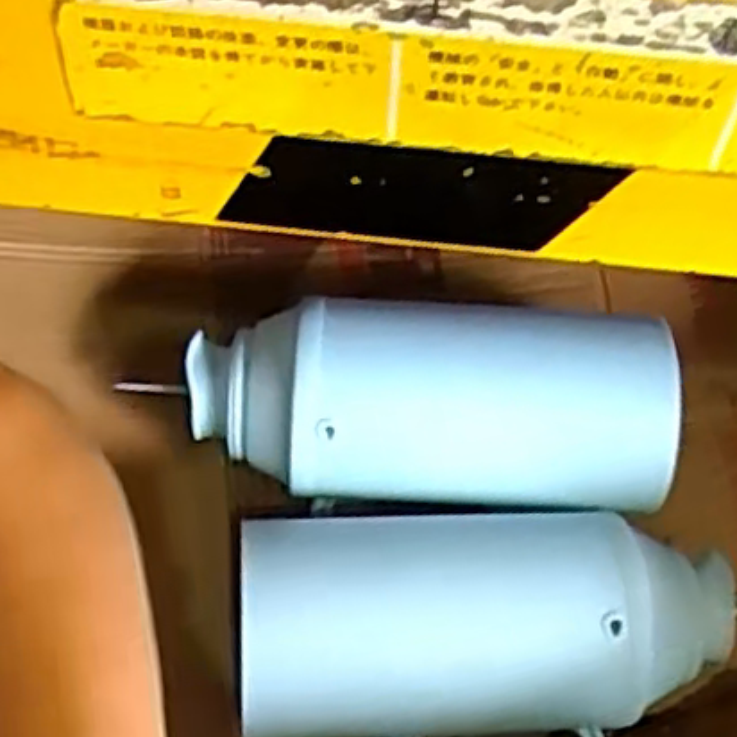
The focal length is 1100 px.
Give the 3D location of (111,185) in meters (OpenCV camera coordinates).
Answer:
(-0.086, -0.061, 0.370)

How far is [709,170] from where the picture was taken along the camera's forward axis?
337 mm

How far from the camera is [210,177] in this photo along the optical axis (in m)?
0.36

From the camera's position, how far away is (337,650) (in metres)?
0.73

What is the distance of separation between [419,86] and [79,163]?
0.12 m

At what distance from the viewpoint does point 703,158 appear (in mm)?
334

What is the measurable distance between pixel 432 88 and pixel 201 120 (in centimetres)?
7.3

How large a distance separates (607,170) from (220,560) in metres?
0.55

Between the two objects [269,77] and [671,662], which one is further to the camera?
[671,662]

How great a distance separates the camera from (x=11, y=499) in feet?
1.06

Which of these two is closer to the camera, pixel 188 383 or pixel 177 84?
pixel 177 84

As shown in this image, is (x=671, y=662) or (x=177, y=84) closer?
(x=177, y=84)

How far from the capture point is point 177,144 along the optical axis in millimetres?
350

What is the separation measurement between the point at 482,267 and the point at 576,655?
12.89 inches

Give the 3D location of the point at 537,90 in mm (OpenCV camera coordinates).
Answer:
(49, -81, 318)

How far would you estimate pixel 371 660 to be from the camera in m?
0.73

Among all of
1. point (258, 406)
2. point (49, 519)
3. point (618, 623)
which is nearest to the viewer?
point (49, 519)

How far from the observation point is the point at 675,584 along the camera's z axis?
73.8 cm

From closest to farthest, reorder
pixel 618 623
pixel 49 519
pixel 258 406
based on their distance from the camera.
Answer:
pixel 49 519
pixel 618 623
pixel 258 406

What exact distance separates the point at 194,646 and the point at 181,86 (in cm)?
56.7

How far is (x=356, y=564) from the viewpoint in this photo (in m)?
0.75

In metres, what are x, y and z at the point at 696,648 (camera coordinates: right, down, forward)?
(0.226, 0.192, 0.759)

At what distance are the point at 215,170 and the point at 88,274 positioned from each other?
557mm
